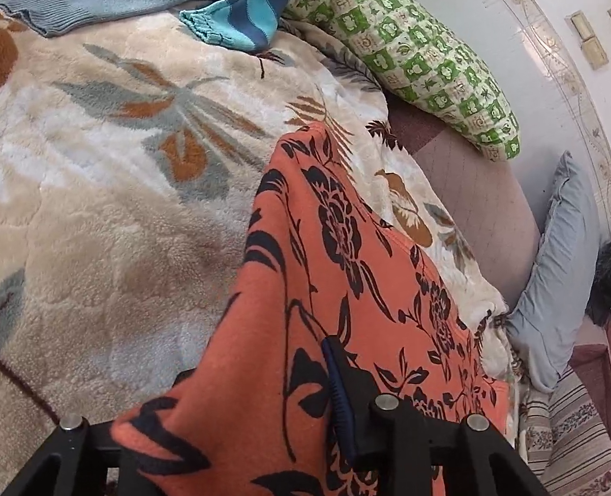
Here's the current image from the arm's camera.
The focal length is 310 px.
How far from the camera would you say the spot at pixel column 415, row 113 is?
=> 0.536 m.
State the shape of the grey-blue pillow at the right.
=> Roughly rectangular, with pointed corners
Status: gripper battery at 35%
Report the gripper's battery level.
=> 35%
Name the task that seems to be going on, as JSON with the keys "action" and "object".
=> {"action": "handling", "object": "orange cloth with black floral print"}
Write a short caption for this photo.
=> Gripper handling floral fabric on a bed
